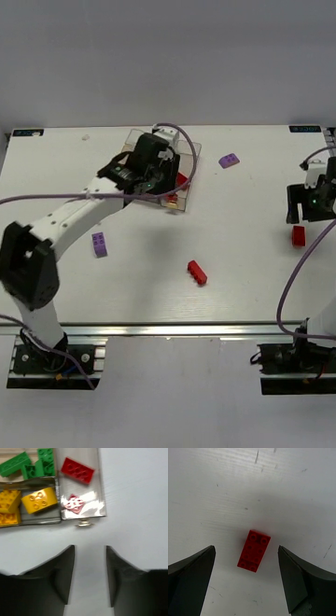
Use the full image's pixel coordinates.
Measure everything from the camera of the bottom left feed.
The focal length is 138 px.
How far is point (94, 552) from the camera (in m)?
0.32
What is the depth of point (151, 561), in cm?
33.6
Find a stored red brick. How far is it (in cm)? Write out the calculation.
Pixel: (77, 470)
Endpoints: (62, 465), (92, 478)
Apparent span = √((92 - 62)² + (478 - 465)²) = 33 px
Physical span ≈ 6.3 cm
Distance from the camera = focal length × physical span / apparent span = 138 × 6.3 / 33 = 26.3 cm
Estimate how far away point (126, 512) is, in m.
0.32
